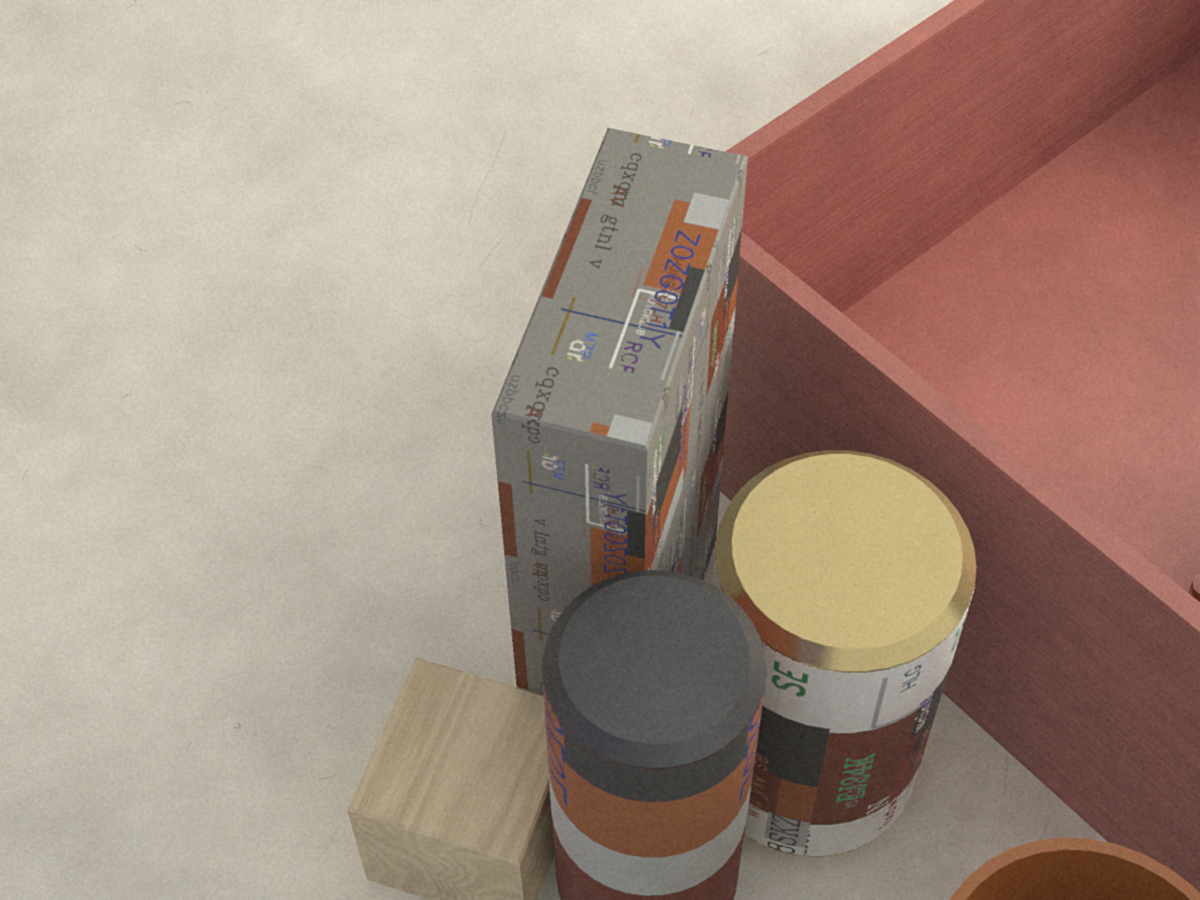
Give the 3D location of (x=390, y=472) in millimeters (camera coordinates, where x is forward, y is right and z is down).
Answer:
(628, -71, 8)

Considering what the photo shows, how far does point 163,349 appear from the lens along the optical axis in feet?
2.164

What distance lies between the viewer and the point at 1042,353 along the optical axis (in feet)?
2.139

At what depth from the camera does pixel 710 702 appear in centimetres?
42.7

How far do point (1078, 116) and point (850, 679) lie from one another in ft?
1.072

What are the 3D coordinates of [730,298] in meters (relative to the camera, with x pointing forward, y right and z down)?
(0.497, 0.035, -0.041)

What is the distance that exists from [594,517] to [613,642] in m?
0.030

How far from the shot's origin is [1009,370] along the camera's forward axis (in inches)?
25.50

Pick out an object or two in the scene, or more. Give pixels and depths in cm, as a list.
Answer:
- cube (458, 791): 50.6 cm

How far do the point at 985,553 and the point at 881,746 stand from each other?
0.209 feet

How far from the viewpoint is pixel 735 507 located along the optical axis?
18.68 inches

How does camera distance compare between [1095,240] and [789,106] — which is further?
[789,106]

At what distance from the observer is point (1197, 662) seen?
0.461 metres

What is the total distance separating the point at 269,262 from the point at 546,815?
0.263 m

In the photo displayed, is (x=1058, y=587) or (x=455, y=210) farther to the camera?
(x=455, y=210)

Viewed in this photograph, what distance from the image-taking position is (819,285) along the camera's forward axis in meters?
0.636

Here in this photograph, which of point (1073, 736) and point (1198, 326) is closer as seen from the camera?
point (1073, 736)

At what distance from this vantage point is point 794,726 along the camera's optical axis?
47.9 cm
